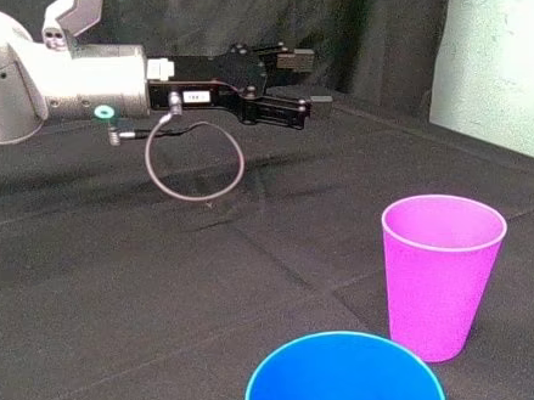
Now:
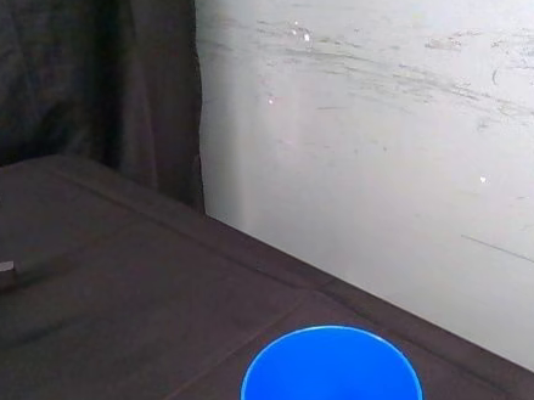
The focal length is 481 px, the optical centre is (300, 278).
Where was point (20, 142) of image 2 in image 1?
hidden
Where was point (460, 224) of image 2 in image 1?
out of view
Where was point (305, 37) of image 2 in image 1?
out of view
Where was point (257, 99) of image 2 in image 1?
[495, 39]
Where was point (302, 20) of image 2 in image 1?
out of view
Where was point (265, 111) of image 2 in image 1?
[502, 51]
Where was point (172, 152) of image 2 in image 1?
[400, 90]
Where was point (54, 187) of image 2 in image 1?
hidden
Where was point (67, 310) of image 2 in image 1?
[336, 178]
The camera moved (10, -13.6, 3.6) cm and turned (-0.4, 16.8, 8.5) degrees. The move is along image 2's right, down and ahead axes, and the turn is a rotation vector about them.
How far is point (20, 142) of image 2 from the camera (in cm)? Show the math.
In image 1: hidden, so can't triangulate
Depth by eye ~ 75.3 cm
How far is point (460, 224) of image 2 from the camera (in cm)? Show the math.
In image 1: out of view, so can't triangulate
Depth by eye ~ 67.7 cm
